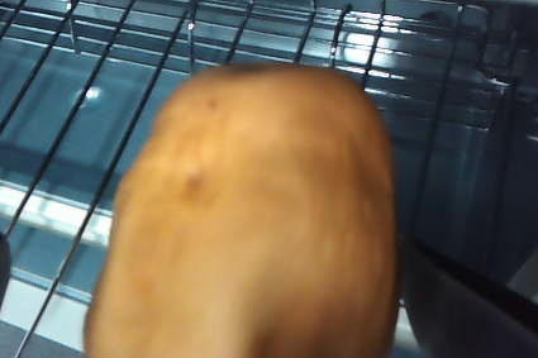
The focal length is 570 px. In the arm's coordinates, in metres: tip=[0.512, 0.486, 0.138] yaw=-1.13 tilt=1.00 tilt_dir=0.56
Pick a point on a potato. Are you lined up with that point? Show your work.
Potato: pixel (253, 242)
Spot straight below the gripper: (212, 248)
Error right in the picture ≈ 0.013 m
Error up in the picture ≈ -0.018 m
Picture right, in the arm's axes = (cos(yaw), sin(yaw)) = (cos(-1.13), sin(-1.13)) = (0.427, -0.904)
Picture up, in the arm's axes = (-sin(yaw), cos(yaw)) = (0.904, 0.427)
Move = error right · picture right + error up · picture up = 0.013 · (0.427, -0.904) + (-0.018) · (0.904, 0.427) = (-0.011, -0.019) m
New position = tip + move = (0.512, 0.486) + (-0.011, -0.019) = (0.501, 0.467) m
Length of the move = √((-0.011)² + (-0.019)²) = 0.022 m
Lined up (within 0.02 m)? 0.022 ≥ 0.02, so no
